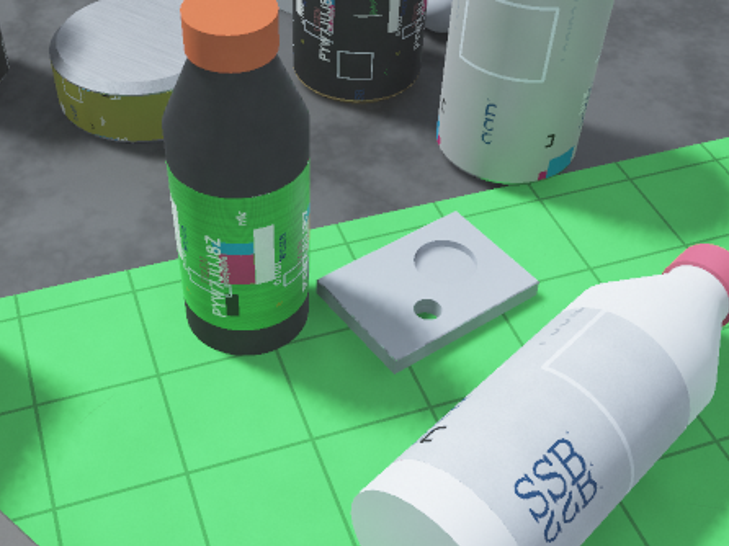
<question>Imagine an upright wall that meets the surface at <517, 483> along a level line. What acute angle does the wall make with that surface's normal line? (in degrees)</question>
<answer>20°</answer>
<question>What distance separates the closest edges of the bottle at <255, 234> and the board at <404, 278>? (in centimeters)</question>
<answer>0.4 centimeters</answer>
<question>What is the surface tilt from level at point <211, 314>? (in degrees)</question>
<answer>90°</answer>
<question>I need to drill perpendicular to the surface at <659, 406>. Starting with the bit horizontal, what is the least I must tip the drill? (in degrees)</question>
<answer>40°</answer>
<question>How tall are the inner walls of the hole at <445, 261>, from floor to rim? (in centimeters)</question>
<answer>0.4 centimeters</answer>
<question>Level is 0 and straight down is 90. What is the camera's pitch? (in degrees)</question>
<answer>45°</answer>
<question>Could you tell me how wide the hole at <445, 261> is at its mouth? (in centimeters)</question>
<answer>2.6 centimeters</answer>
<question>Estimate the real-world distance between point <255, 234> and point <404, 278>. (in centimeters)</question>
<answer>8.7 centimeters</answer>
